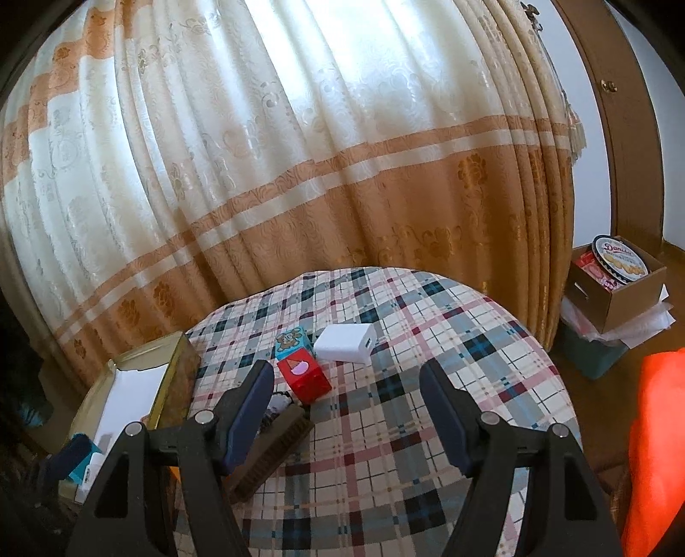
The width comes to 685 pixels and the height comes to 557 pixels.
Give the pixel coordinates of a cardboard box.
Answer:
(629, 300)

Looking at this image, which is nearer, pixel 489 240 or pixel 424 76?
pixel 424 76

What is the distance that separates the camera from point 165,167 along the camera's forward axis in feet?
1.320

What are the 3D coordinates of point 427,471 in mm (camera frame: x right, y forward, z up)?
(51, 130, -109)

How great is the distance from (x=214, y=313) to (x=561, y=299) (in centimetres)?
89.9

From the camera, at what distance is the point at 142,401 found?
0.274 meters

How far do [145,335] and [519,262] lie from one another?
101.2cm

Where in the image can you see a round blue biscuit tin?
[619, 258]

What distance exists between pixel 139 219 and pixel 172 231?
15.4 centimetres

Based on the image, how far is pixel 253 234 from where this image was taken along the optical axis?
0.467 metres

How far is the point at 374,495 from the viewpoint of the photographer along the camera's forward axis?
12.9 cm

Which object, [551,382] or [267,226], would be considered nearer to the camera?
[551,382]

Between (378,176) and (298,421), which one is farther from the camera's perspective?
(378,176)

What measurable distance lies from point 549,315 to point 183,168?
993 mm

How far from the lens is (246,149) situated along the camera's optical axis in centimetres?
40.3

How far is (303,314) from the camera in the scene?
1.176 feet

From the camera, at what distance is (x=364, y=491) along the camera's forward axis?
0.440ft

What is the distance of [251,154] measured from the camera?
1.346ft

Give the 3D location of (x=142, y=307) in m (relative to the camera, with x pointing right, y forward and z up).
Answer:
(-0.580, 0.588, -0.035)
